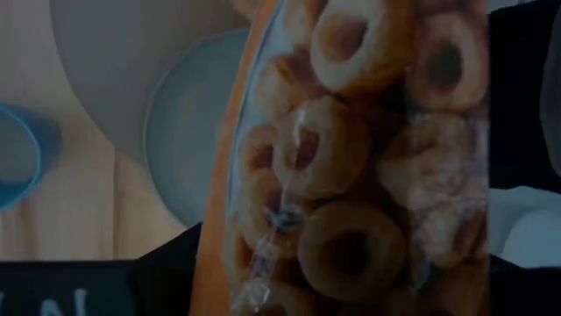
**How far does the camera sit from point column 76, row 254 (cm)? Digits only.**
30.4

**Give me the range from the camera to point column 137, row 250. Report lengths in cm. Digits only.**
33.1

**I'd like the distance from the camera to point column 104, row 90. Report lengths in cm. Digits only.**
29.1

